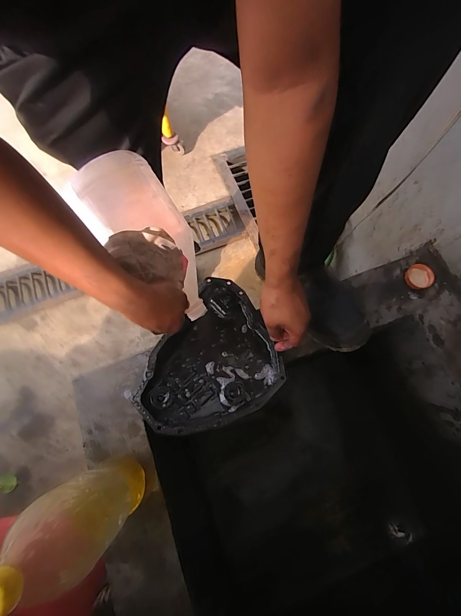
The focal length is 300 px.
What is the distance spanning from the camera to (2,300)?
121.8cm

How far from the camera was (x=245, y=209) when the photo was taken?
1304 mm

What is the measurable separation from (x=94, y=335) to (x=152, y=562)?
2.680 feet

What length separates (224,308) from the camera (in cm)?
63.4

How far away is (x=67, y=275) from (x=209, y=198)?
1.09m

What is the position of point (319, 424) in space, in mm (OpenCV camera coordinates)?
(321, 421, 1074)

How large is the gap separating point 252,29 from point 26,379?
4.135 feet

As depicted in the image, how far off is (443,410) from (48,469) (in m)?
1.17

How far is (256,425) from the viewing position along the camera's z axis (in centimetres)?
108.3

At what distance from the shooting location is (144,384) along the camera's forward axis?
550 millimetres

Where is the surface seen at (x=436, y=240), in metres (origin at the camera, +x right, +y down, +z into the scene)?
(0.449, -0.147, 0.645)

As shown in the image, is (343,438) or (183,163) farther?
(183,163)

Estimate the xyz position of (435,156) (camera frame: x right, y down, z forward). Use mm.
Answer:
(404, -299, 585)

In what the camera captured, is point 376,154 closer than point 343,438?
Yes

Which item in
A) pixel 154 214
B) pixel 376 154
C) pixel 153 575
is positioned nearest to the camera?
pixel 376 154

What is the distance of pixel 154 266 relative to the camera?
414 mm

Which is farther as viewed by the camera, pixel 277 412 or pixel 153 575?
pixel 277 412

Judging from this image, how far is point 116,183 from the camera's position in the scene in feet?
1.38

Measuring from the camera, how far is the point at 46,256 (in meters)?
0.31

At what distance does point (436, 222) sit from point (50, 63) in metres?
0.73

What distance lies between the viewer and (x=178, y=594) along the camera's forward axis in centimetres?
48.7

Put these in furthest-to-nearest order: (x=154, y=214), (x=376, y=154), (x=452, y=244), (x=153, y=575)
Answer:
(x=452, y=244) > (x=153, y=575) > (x=154, y=214) > (x=376, y=154)

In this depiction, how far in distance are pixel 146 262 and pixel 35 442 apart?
3.253ft
